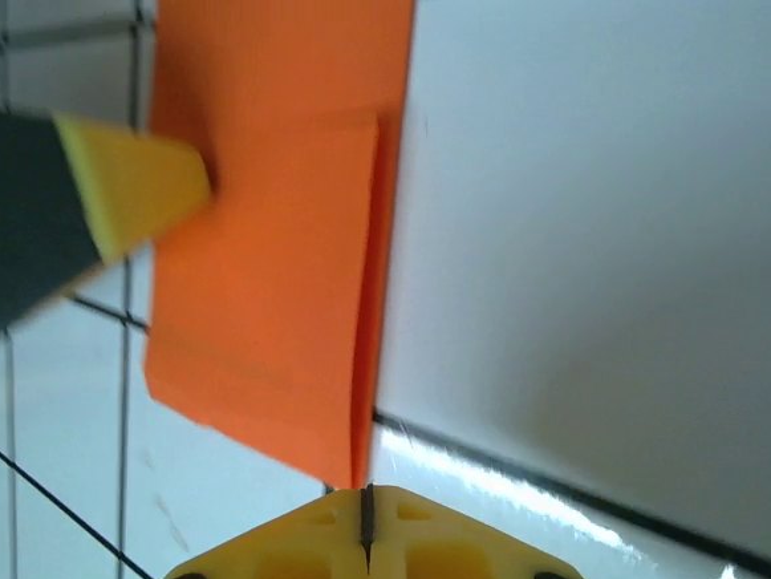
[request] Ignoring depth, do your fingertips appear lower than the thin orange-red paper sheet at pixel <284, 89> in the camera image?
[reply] yes
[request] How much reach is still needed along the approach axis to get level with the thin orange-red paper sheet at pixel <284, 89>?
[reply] ~0.083 m
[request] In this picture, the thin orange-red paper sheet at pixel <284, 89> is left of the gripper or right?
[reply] left
